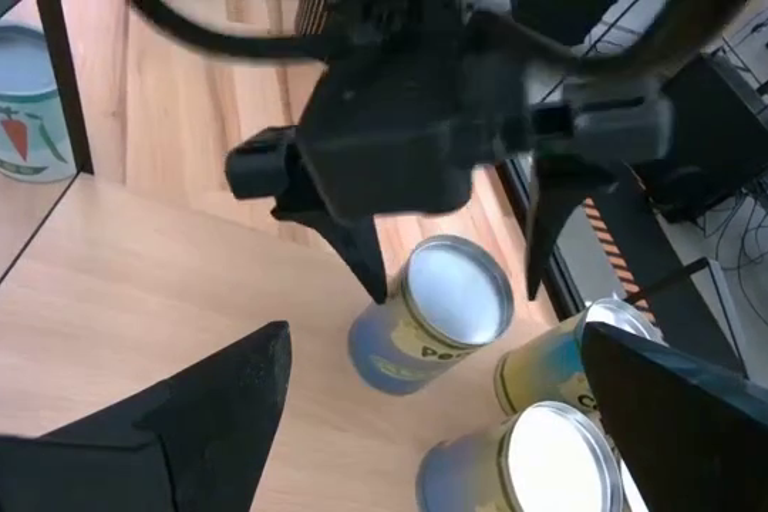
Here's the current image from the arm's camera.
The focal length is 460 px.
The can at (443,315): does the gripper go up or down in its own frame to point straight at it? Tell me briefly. You'd move down.
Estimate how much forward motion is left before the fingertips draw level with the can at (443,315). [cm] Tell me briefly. It's 11.8 cm.
